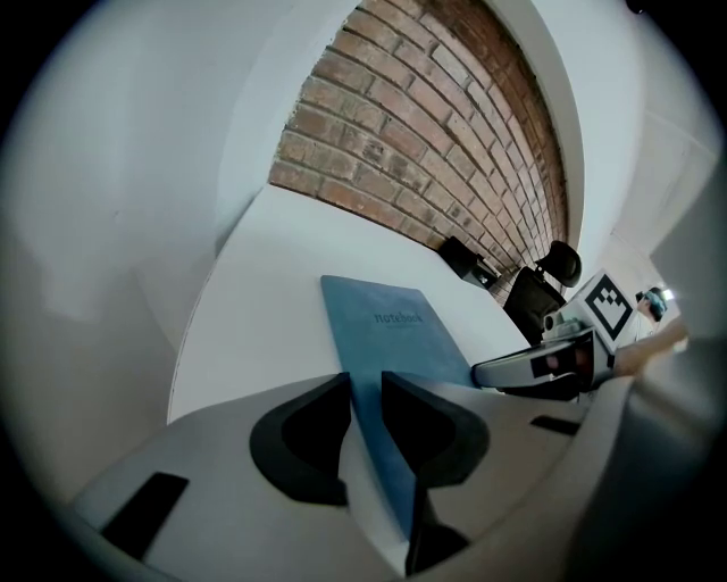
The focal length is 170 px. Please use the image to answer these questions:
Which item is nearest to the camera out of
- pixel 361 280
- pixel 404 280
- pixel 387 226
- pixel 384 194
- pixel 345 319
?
pixel 345 319

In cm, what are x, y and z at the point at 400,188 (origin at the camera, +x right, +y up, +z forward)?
(8.4, 25.2, 39.2)

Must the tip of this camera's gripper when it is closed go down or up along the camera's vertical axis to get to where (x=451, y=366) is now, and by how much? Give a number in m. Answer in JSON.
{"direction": "down", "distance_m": 0.024}

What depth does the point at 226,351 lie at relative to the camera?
0.083 metres

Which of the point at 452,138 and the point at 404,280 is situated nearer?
the point at 404,280

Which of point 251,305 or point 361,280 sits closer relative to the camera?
point 251,305

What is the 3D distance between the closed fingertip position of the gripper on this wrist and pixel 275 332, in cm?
7.5

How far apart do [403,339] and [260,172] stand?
1.133 feet

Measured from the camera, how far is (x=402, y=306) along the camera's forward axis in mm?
197

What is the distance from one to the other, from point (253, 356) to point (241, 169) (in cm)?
23.5

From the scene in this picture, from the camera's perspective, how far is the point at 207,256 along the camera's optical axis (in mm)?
181

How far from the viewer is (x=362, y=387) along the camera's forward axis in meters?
0.111

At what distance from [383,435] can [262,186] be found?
1.343ft

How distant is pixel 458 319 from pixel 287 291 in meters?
0.268

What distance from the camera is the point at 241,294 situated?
0.374 ft

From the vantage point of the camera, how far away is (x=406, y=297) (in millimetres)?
215

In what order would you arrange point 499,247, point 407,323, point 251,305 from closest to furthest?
point 251,305, point 407,323, point 499,247

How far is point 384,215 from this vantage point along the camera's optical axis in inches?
17.20

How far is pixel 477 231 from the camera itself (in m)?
0.578

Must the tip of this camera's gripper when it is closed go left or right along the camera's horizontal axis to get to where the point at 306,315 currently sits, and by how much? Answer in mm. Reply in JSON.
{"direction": "left", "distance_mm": 57}

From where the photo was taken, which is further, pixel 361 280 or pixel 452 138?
pixel 452 138

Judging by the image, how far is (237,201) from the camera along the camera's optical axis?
20.1 cm

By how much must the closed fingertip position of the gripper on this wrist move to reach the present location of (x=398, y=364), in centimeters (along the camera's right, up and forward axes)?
(1.7, -0.8, 2.2)

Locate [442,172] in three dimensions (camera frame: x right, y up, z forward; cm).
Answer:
(20.1, 31.0, 38.6)

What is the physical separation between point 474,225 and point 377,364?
642 mm

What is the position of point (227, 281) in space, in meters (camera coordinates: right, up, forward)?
(-0.110, 0.006, 0.115)

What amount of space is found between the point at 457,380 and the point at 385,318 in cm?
9.3
